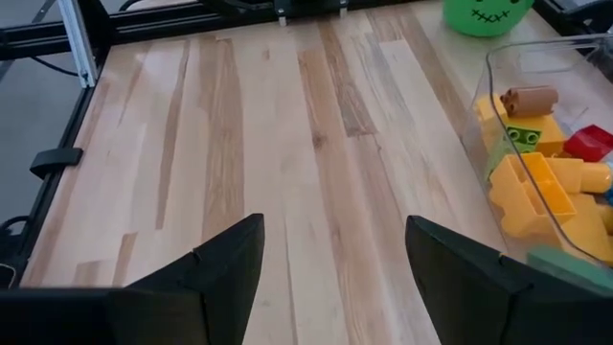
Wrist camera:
Is the green block at pixel (550, 260) left or right of the robot hand?
right
Is the yellow block at pixel (584, 229) left or right of the robot hand?
right
tcp to the yellow block at pixel (584, 229) along the approach axis, how far
[centimeters] Just the number.
13.6
Does the TCP fall short of the green block at pixel (550, 260) after 5 centimeters along its heading?
yes
In the end effector frame, what up/down move lines me up with the yellow block at pixel (584, 229)? [centimeters]
down: 8.2
